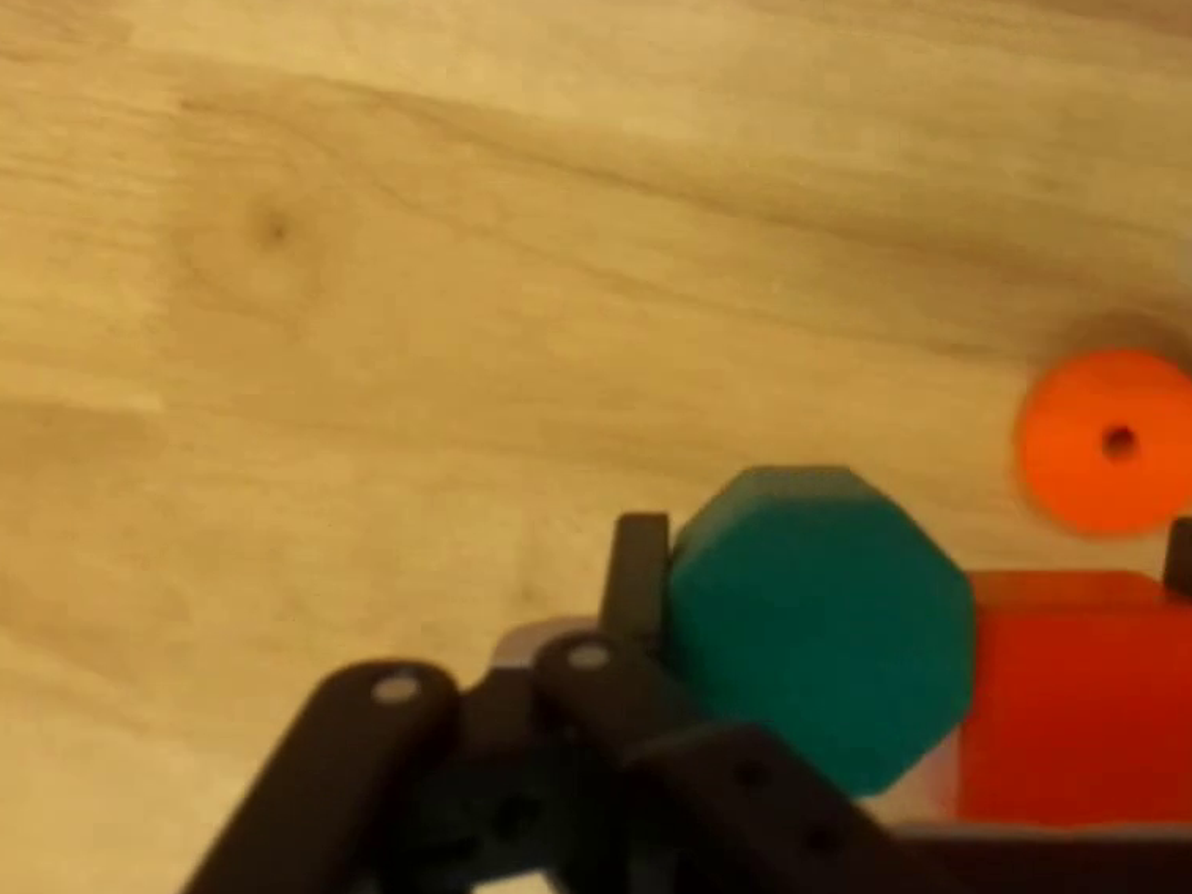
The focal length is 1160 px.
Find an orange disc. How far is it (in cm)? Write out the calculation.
Position in the image: (1115, 418)
Edge pixels: (1116, 350), (1116, 533)
Apparent span = 533 − 350 = 183 px
Physical span ≈ 3.6 cm
Depth = focal length × physical span / apparent span = 1160 × 3.6 / 183 = 22.8 cm
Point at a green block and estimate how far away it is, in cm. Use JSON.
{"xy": [820, 595], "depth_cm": 13.7}
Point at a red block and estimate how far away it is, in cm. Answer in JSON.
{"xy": [1087, 741], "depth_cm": 14.1}
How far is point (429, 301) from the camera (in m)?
0.239
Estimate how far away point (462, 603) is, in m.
0.251
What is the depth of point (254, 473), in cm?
25.0
